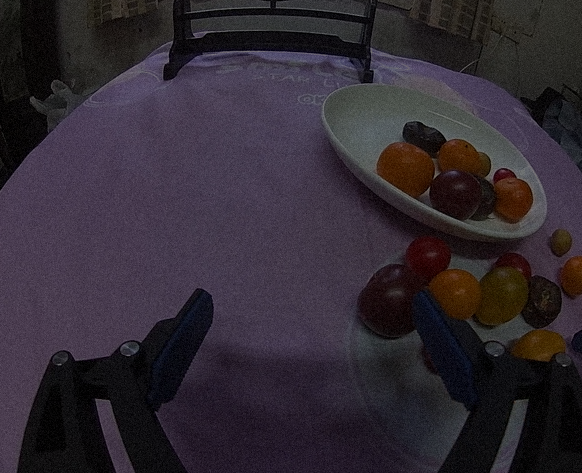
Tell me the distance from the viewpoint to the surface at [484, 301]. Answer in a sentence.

The z-distance from the camera to the surface at [484, 301] is 136 mm.

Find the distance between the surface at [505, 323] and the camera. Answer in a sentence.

Measured from the camera, the surface at [505, 323] is 145 mm away.

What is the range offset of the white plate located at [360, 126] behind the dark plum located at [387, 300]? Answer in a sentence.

The white plate located at [360, 126] sits deeper in the scene than the dark plum located at [387, 300], by 143 mm.

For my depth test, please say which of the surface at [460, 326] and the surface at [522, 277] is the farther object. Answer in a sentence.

Seen from the camera, of the surface at [460, 326] and the surface at [522, 277] the further one is the surface at [522, 277].

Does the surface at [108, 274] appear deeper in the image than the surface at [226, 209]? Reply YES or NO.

NO

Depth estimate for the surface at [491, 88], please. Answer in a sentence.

The surface at [491, 88] sits 457 mm from the camera.

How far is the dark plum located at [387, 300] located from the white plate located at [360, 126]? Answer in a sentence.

The Euclidean distance from the dark plum located at [387, 300] to the white plate located at [360, 126] measures 208 mm.

